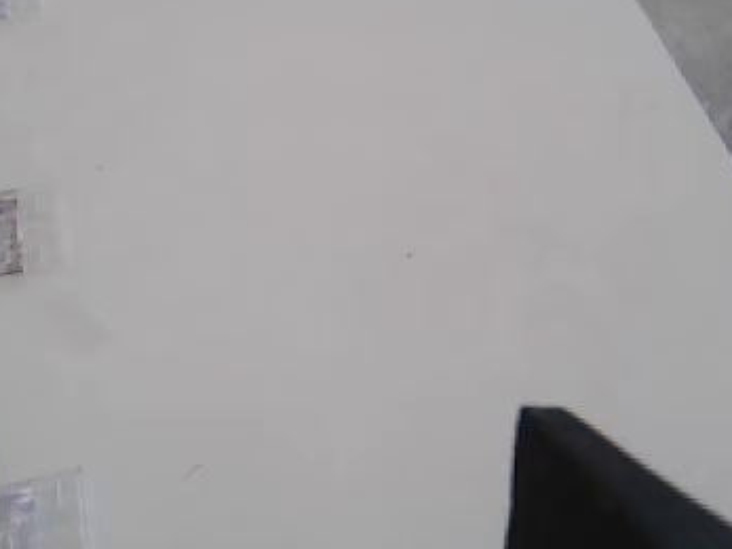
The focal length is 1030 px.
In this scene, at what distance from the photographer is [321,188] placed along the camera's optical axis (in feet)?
1.228

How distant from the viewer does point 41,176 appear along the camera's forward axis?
0.363 m

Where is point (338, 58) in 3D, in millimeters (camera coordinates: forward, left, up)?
(418, 11, 88)

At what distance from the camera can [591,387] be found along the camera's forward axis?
33.9cm

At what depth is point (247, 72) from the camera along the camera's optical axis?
408mm

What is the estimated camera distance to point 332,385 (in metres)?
0.325

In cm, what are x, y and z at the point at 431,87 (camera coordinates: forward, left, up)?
(41.4, -2.6, 7.4)

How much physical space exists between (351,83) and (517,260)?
0.102m

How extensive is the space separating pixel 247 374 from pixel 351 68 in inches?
5.92

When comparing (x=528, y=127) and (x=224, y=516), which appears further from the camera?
(x=528, y=127)

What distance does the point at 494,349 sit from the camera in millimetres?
342

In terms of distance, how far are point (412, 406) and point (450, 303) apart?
0.141 ft

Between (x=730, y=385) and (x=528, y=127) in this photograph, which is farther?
(x=528, y=127)

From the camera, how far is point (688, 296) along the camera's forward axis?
0.366 metres

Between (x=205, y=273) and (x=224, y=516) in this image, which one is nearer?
(x=224, y=516)

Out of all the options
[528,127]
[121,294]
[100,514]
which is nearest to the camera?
[100,514]

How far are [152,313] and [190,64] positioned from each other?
0.403 feet

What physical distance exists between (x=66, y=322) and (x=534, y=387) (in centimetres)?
15.2

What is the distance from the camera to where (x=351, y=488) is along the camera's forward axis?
30.5cm

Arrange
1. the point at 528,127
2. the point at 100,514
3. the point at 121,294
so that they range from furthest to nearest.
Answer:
the point at 528,127, the point at 121,294, the point at 100,514

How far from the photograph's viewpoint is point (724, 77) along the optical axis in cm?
153.4

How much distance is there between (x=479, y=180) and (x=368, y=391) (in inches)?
4.03

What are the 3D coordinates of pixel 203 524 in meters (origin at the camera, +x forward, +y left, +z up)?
(0.292, 0.046, -0.071)
